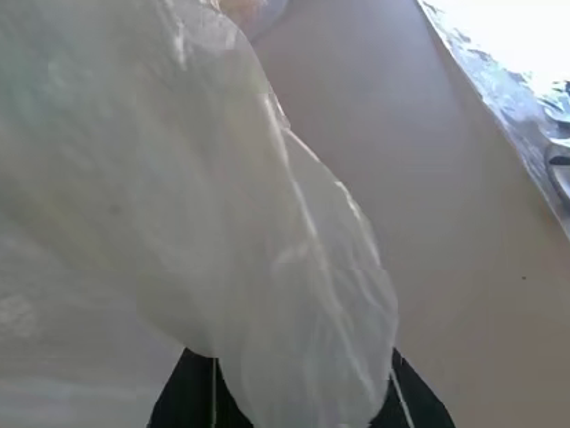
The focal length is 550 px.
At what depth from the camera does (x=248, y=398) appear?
0.063 meters

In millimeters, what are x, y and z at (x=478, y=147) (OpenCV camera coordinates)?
(110, -37, 329)

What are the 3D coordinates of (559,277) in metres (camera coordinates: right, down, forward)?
(0.126, 0.030, 0.265)

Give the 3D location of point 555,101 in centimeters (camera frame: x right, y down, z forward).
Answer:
(17.8, -7.4, 38.9)

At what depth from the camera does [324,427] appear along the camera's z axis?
0.060m

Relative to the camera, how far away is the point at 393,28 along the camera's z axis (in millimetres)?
413

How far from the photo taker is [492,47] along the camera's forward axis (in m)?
0.436

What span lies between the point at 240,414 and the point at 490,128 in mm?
324

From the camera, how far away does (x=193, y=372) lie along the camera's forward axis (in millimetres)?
65

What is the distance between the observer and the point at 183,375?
0.066m

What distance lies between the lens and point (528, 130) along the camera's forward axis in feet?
1.171

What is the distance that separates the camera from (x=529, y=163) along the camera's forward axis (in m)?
0.330

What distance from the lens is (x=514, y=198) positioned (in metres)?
0.301
